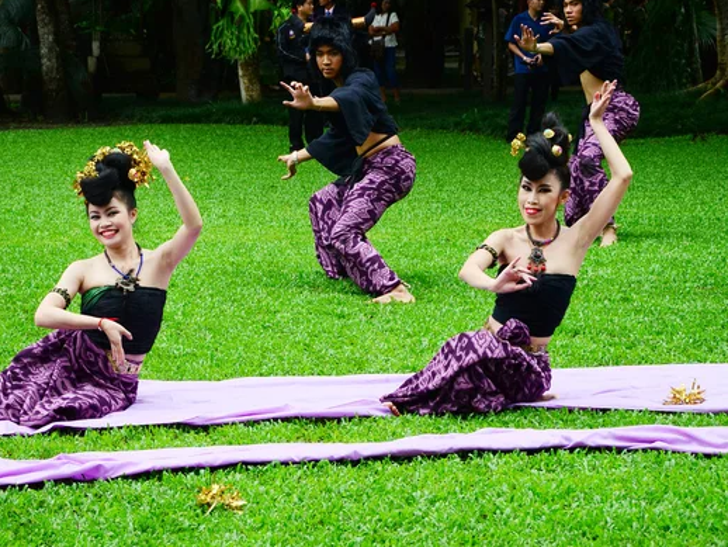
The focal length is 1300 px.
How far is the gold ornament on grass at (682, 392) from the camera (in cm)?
546.9
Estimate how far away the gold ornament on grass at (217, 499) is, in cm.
427.0
